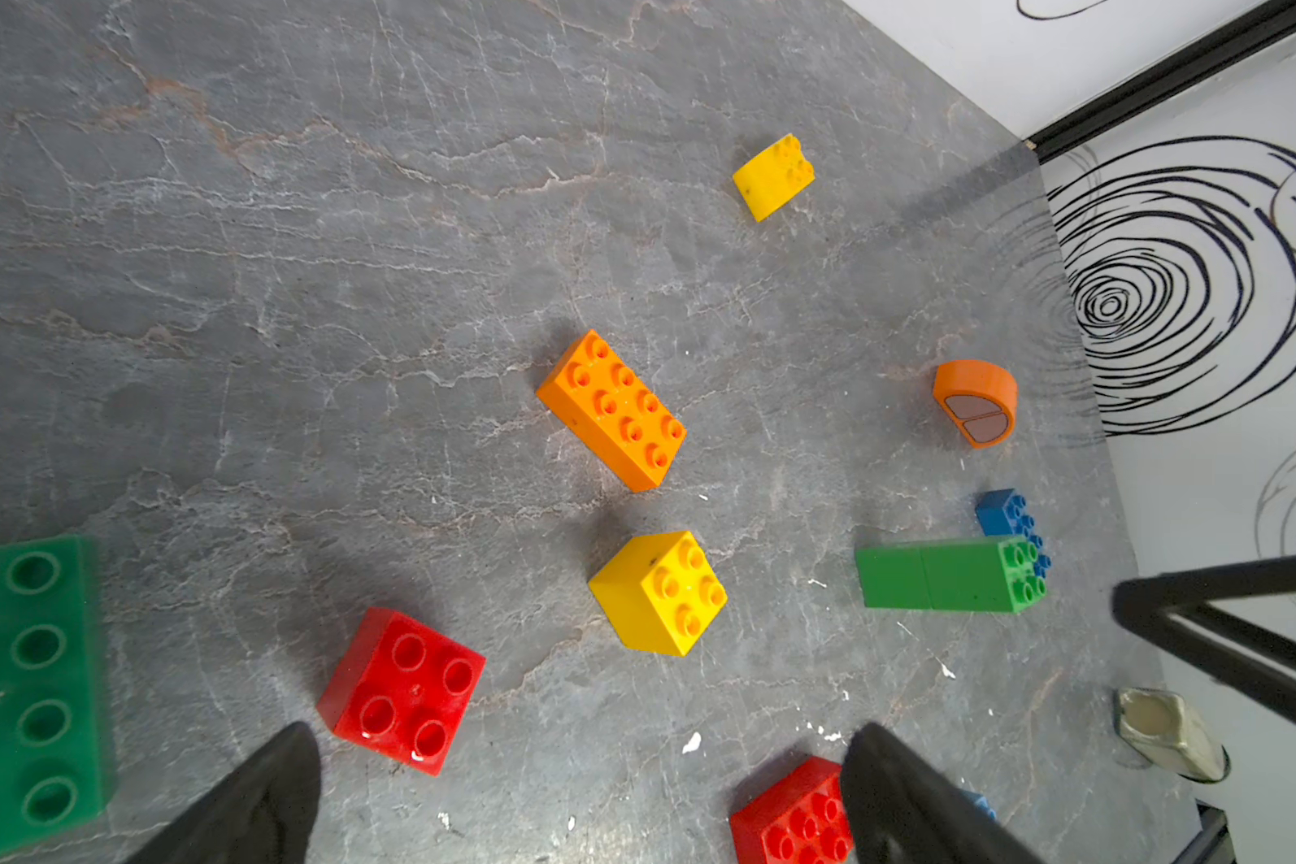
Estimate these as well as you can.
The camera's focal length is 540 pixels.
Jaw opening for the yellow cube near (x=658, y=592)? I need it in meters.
0.046m
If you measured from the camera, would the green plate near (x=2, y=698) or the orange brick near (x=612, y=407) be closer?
the green plate
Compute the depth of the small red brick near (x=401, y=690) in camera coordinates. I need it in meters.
0.148m
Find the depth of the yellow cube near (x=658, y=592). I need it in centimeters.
19.9cm
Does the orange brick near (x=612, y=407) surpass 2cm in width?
yes
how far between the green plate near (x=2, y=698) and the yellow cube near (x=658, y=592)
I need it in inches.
6.9in
